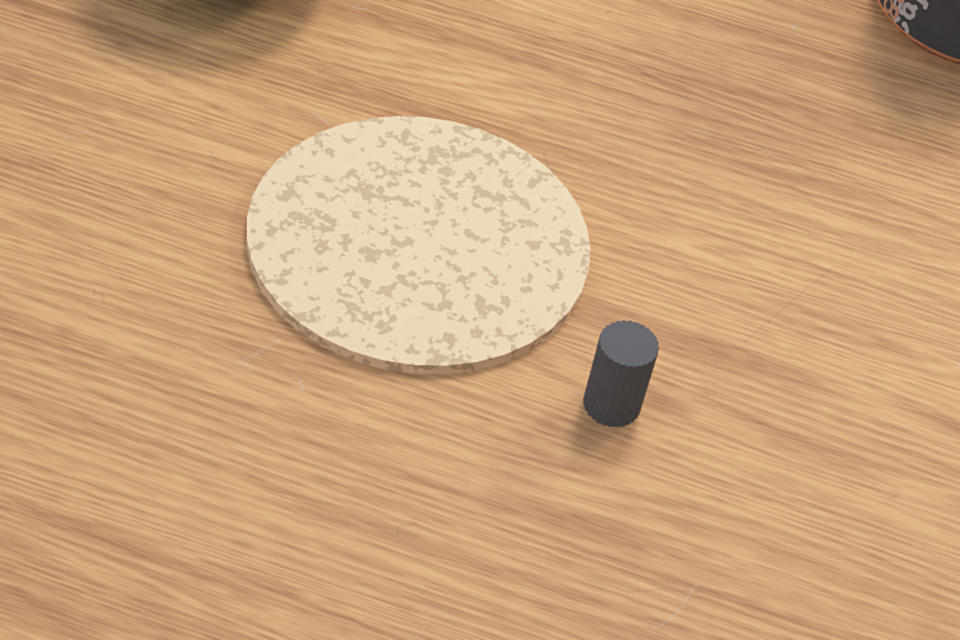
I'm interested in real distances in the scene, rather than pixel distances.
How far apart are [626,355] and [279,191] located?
0.416ft

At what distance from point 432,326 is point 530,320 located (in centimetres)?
2.9

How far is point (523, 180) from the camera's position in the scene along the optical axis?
55.5 centimetres

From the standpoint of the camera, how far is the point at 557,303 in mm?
522

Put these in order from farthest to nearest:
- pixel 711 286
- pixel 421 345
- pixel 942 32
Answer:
pixel 942 32 > pixel 711 286 > pixel 421 345

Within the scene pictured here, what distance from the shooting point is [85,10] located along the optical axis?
23.20 inches

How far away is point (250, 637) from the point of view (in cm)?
43.9

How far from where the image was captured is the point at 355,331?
1.656 feet

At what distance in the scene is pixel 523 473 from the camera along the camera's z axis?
484mm

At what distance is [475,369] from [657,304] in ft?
0.210

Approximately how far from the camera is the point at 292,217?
20.94 inches

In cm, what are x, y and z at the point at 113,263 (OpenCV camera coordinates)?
(-10.8, -1.7, 51.6)

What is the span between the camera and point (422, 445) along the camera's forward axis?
1.594 feet

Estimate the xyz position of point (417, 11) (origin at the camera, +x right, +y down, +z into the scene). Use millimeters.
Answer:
(-22, -107, 610)

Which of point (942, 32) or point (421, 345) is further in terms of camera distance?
point (942, 32)

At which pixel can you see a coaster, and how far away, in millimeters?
(417, 245), 530 millimeters

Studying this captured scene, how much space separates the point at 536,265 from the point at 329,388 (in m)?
0.078

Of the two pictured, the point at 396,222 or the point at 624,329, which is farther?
the point at 396,222
